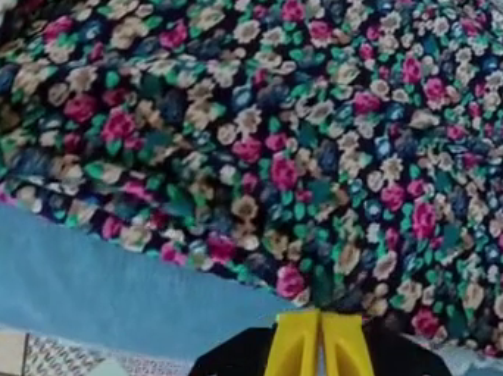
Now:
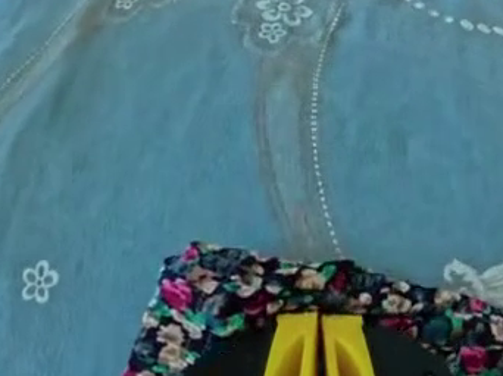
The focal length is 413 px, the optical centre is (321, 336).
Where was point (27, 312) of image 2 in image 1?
out of view
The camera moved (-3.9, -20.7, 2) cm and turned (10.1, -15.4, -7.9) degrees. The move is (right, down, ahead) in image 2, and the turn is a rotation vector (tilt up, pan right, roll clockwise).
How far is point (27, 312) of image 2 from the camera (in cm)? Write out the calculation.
Match in image 1: out of view, so can't triangulate
Depth by eye ≈ 17.9 cm
